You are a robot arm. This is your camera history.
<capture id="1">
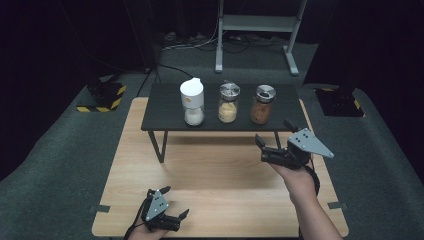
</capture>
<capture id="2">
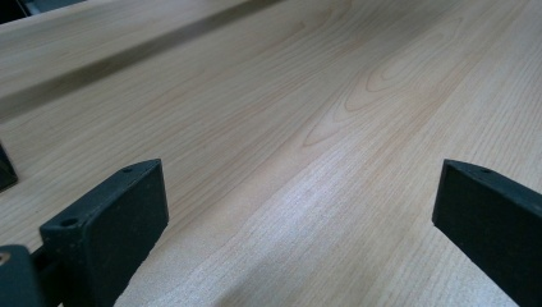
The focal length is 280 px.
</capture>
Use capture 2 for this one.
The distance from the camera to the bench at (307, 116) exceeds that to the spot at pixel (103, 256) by 12.7 centimetres.
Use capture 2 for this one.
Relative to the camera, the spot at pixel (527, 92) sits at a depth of 19.2 centimetres.
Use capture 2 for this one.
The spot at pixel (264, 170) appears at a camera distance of 15.9 centimetres.
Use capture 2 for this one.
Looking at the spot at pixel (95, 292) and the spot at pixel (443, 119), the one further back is the spot at pixel (443, 119).
